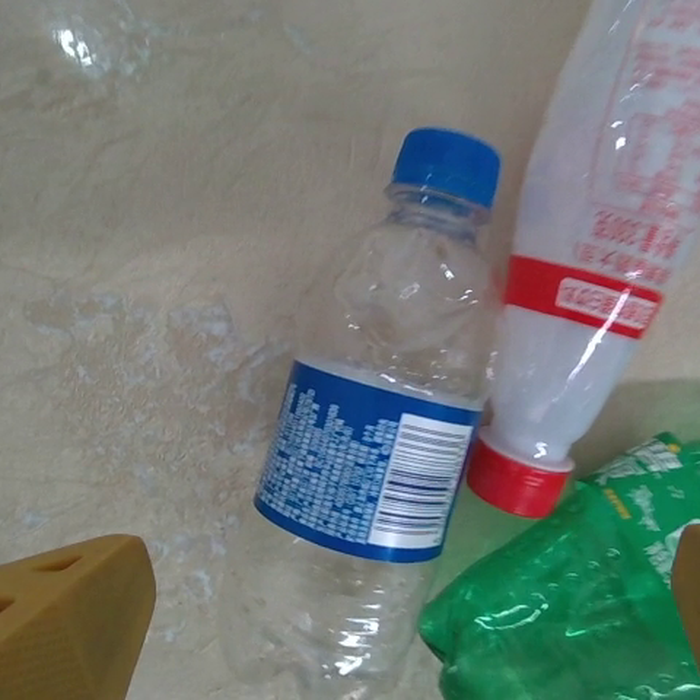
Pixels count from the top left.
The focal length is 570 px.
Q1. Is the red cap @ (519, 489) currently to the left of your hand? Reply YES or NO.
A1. NO

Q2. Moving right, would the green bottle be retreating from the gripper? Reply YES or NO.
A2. YES

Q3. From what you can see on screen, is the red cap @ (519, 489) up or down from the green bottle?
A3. up

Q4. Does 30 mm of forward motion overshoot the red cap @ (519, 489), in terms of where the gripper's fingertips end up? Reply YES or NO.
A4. NO

